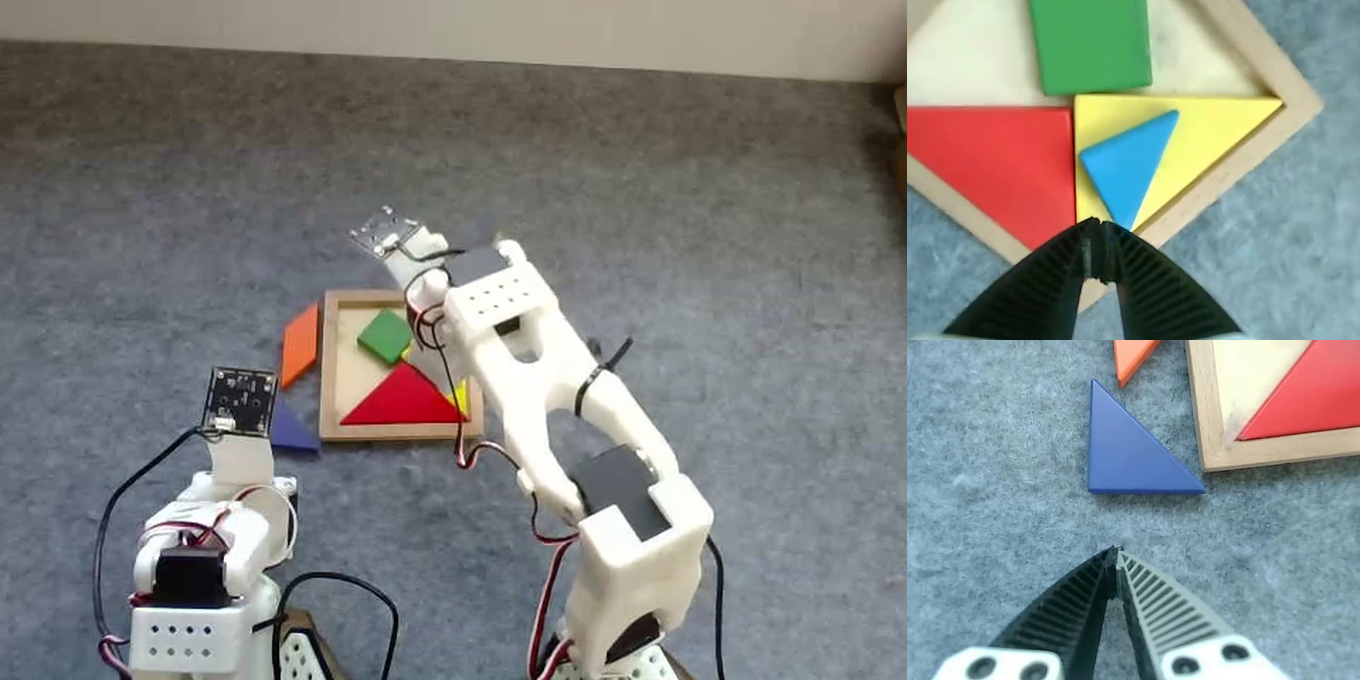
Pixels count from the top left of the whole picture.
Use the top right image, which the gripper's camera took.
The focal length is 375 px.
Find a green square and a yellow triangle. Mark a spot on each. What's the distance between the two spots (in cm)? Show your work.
Green square: at (1089, 28), depth ≈ 11.6 cm
Yellow triangle: at (1220, 125), depth ≈ 12.7 cm
Gap across the image ≈ 5.2 cm
Depth gap = 12.7 - 11.6 = 1.1 cm
Distance = sqrt(gap across the image^2 + depth gap^2) = sqrt(5.2^2 + 1.1^2) = 5.3 cm
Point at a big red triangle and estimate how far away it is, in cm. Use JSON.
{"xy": [992, 167], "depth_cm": 13.0}
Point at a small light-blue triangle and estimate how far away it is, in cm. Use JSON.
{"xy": [1129, 167], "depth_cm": 12.7}
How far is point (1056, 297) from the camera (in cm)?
8.9
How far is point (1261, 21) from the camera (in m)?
0.125
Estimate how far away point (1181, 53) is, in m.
0.125
